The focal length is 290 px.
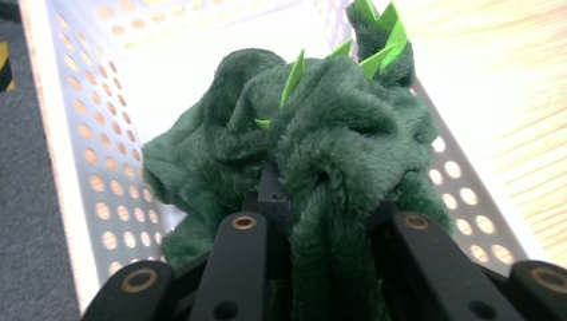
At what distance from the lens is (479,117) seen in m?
0.21

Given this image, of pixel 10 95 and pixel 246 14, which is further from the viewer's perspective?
pixel 10 95

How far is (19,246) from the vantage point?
77.8 centimetres

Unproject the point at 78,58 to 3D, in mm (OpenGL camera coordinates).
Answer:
(-117, 58, -164)

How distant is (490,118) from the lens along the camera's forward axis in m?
0.21

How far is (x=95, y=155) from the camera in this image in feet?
0.47

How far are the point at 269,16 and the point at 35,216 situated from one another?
922 mm

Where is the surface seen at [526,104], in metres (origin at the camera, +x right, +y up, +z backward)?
(0.182, 0.042, -0.216)

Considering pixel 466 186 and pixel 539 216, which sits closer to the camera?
pixel 466 186

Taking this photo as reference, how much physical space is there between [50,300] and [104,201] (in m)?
0.87

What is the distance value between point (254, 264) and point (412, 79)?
10.1 centimetres

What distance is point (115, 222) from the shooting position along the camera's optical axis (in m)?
0.14

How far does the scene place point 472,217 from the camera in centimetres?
13.8

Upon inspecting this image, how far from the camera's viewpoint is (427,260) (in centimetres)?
6.0

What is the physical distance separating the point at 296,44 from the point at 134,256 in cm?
18.2

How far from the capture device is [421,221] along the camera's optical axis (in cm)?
7.4

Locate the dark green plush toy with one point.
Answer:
(314, 134)
